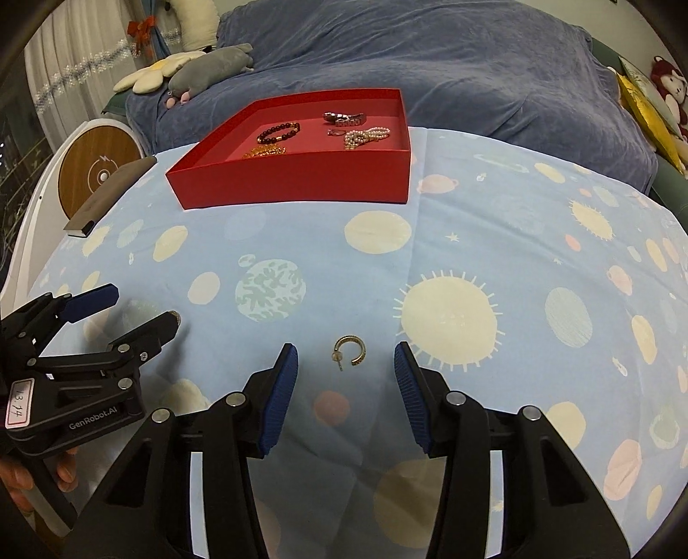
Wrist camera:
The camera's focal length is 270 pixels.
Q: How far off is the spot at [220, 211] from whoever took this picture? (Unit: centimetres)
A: Depth: 23.8 centimetres.
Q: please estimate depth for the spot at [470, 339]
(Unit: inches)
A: Around 5.5 inches.
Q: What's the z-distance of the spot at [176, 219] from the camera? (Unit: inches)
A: Depth: 9.6 inches.
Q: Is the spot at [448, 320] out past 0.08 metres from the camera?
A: yes
